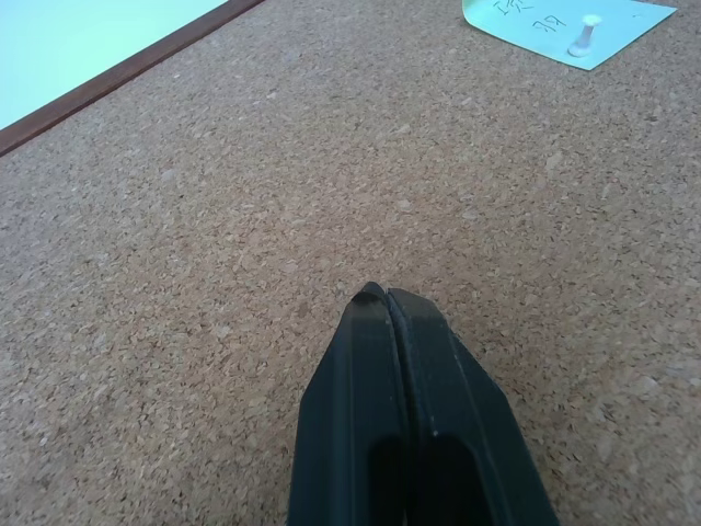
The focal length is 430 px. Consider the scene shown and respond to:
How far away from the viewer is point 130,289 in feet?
0.412

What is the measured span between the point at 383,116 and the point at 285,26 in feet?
0.322

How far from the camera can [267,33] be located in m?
0.212

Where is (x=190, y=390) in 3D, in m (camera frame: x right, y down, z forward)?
(-0.039, 0.030, 0.104)

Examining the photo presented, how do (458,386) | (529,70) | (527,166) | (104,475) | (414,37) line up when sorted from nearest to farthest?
(458,386), (104,475), (527,166), (529,70), (414,37)

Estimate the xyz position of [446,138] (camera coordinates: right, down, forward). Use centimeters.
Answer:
(3.1, -4.2, 14.2)

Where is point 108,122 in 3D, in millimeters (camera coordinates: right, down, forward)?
(-105, -63, 186)

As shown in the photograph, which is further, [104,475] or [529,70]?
[529,70]

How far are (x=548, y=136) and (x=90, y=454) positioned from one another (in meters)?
0.153

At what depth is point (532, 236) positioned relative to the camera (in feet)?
0.374

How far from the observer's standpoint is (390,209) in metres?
0.128

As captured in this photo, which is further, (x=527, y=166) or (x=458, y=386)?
(x=527, y=166)

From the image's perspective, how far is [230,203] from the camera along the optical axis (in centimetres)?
14.1

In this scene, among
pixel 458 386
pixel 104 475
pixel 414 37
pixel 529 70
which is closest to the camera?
pixel 458 386

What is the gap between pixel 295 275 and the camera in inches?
4.69

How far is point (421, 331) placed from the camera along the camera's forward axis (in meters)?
0.081

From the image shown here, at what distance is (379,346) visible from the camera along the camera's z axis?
0.076 meters

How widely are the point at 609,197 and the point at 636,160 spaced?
1.8cm

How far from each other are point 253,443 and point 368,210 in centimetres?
7.1

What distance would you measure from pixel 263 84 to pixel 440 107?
7.8 centimetres

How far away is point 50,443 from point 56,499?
1.4 centimetres

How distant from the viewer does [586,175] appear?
0.123 m

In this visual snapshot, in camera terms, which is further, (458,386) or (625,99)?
(625,99)
